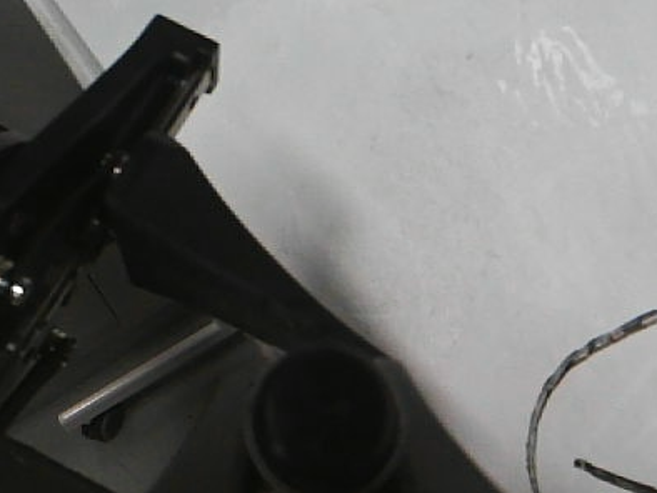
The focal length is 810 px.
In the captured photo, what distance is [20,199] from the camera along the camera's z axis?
0.530 feet

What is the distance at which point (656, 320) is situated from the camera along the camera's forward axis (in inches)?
8.66

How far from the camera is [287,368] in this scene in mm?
89

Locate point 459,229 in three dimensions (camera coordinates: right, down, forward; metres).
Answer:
(0.043, -0.006, 0.269)

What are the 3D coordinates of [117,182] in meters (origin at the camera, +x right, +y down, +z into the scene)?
(-0.049, -0.015, 0.187)

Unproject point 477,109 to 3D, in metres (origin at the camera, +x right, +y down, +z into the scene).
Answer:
(0.049, -0.045, 0.267)

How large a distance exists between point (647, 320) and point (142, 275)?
0.438ft

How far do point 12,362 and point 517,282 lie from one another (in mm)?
147

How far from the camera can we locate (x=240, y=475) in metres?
0.085

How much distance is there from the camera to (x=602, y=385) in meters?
0.231

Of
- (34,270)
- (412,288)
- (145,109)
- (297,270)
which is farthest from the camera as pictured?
(297,270)

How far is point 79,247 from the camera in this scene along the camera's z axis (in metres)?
0.193

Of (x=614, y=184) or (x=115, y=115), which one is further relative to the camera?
(x=614, y=184)

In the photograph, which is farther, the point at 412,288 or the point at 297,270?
the point at 297,270

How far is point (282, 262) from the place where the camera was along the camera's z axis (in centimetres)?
33.7

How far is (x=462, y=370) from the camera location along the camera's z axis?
0.874 feet

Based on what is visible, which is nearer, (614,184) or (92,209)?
(92,209)

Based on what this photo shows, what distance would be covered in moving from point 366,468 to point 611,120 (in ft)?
0.574

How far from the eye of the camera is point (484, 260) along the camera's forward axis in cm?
26.1

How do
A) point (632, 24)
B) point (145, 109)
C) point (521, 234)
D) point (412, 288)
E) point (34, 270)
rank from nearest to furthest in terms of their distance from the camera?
point (34, 270), point (145, 109), point (632, 24), point (521, 234), point (412, 288)

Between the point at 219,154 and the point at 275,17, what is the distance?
0.067 m

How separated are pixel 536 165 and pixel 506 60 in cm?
3.7

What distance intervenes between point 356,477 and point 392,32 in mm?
238
